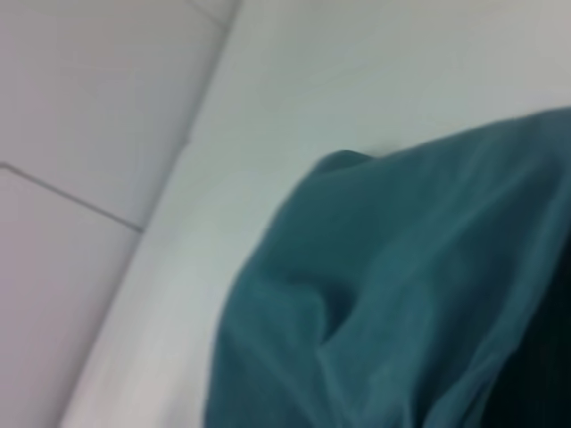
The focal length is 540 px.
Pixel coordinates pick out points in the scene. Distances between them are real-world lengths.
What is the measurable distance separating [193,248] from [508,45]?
0.41 meters

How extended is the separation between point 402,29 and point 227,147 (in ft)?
0.95

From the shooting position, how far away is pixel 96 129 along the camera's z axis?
0.86m

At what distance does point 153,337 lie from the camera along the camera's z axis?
2.050 ft

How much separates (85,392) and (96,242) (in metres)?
0.24

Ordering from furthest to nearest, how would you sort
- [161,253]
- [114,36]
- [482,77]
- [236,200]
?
[114,36]
[161,253]
[236,200]
[482,77]

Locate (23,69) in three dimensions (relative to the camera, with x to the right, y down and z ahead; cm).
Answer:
(-39.1, -21.8, 80.2)

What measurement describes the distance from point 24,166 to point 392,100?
59.5cm

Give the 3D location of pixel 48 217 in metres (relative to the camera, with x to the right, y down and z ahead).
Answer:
(-0.364, 0.000, 0.822)

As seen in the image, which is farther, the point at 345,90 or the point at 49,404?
the point at 49,404

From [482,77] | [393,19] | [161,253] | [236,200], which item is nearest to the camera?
[482,77]

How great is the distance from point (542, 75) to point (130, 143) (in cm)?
70.3

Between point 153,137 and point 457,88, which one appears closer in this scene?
point 457,88

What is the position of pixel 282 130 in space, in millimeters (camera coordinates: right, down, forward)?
(-8, -93, 583)

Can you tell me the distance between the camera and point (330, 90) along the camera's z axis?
533mm

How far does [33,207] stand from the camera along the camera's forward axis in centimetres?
80.9

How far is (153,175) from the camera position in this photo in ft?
2.96

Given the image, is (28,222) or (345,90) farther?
(28,222)

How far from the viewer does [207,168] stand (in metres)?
0.72

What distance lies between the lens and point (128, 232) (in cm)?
87.6

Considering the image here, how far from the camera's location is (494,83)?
356mm

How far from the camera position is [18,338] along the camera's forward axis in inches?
31.12

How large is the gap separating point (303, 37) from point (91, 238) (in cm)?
46.3
